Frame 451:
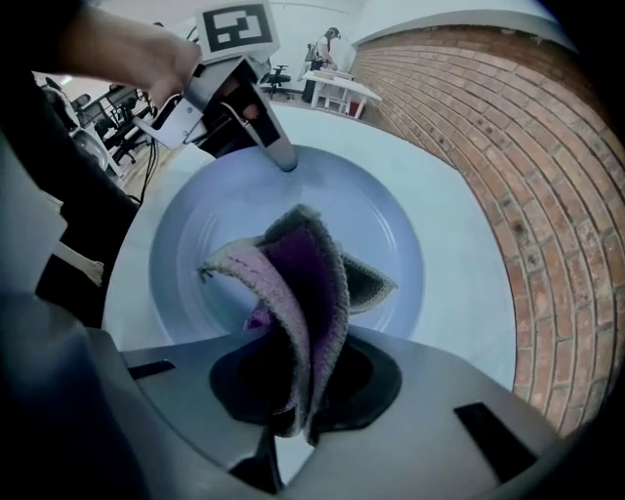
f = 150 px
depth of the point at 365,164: 9.6 inches
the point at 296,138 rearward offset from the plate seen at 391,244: 3.3 inches
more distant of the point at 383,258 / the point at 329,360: the point at 383,258
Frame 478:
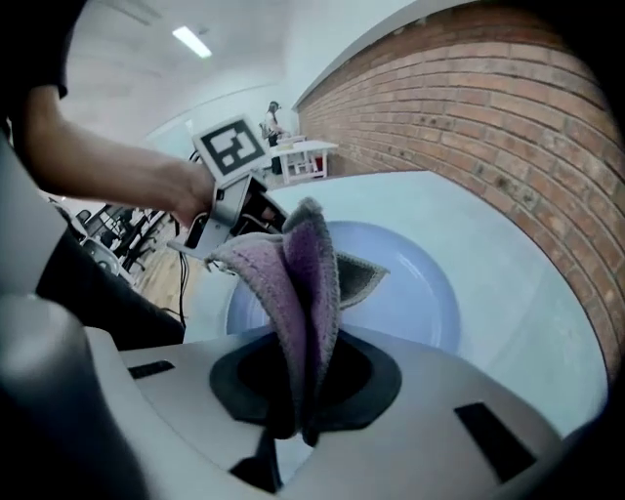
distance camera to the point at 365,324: 5.7 inches
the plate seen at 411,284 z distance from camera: 6.5 inches
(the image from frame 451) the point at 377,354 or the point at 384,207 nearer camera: the point at 377,354
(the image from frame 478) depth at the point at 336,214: 12.5 inches
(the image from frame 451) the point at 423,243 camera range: 7.5 inches
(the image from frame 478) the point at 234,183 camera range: 4.9 inches
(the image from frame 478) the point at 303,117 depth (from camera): 89.4 inches
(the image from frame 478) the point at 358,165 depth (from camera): 41.5 inches
